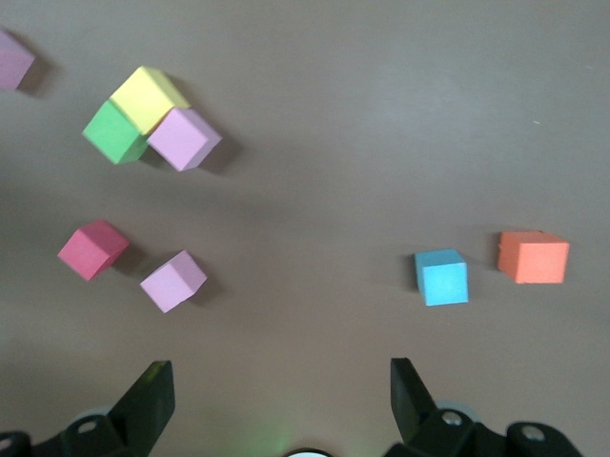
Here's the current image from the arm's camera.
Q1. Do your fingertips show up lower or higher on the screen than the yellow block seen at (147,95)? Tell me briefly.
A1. In the shot, the fingertips appear lower than the yellow block seen at (147,95).

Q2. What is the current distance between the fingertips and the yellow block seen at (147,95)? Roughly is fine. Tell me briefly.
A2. Roughly 17in.

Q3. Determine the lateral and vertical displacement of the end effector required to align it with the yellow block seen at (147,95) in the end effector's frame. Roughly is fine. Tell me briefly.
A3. Shift 8in left and 8in up.

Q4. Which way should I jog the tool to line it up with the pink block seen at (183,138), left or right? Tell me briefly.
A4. Left!

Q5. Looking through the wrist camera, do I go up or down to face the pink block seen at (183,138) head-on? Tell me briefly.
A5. In the picture, up.

